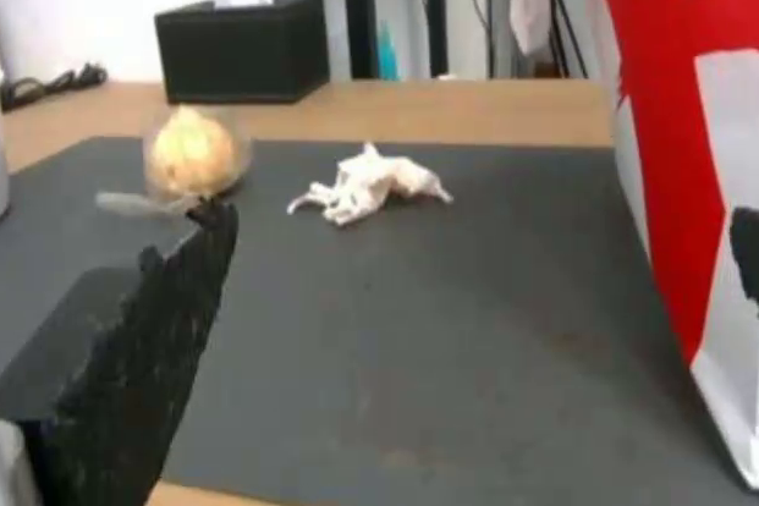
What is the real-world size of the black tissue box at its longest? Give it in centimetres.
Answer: Roughly 22.6 cm.
